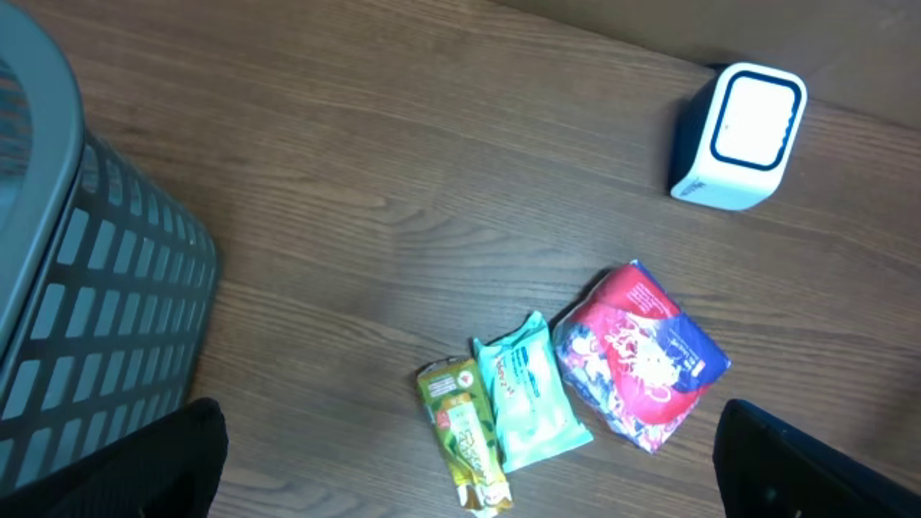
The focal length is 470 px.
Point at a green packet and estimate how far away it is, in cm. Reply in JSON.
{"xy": [452, 389], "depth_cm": 41.3}
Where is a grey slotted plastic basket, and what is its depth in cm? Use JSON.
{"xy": [110, 268], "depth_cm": 25.3}
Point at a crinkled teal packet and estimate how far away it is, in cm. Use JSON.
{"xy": [541, 430], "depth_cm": 43.1}
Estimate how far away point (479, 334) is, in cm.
46.7
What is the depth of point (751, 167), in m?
0.447
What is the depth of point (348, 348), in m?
0.455
